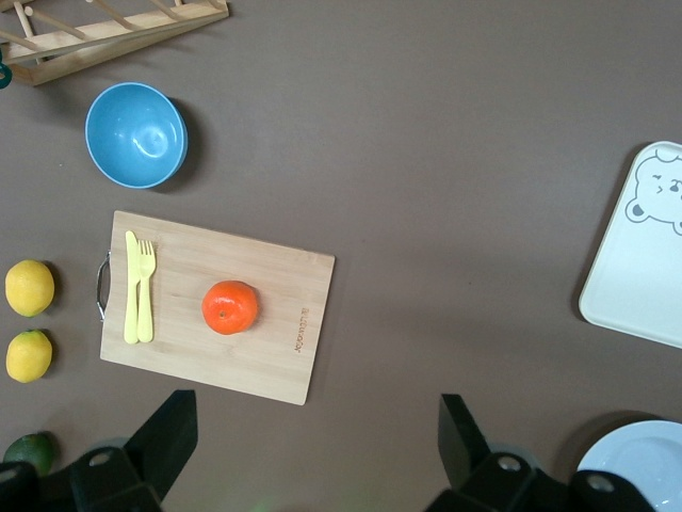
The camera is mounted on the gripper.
distance camera the pale plate at [639, 464]
roughly 626 mm
How wide does the hand have to open to take the orange at [231, 307]?
roughly 79 mm
